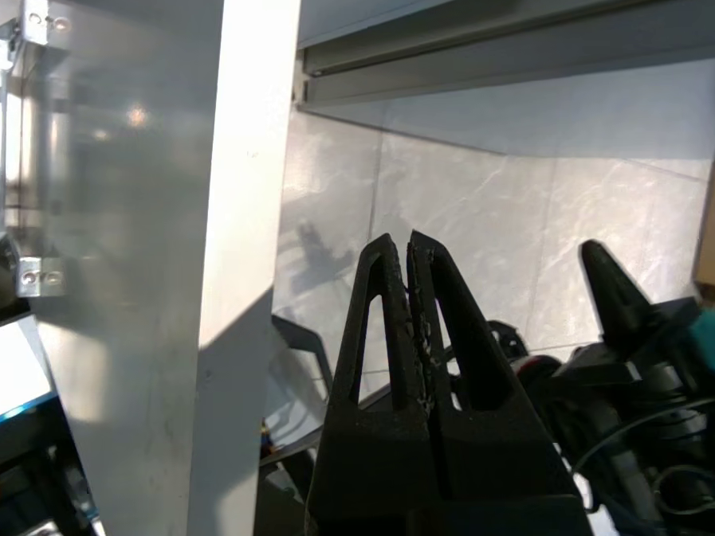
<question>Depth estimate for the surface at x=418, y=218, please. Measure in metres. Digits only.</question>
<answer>1.249</answer>
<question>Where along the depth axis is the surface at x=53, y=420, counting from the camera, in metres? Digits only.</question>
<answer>0.611</answer>
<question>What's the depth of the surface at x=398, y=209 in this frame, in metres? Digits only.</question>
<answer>1.207</answer>
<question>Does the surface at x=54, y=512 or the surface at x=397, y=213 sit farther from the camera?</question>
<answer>surface at x=397, y=213</answer>
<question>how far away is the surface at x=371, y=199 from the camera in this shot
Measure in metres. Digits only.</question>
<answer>1.159</answer>
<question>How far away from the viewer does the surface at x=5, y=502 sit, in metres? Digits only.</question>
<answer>0.572</answer>
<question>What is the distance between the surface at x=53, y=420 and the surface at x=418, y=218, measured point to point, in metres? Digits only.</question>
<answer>0.868</answer>
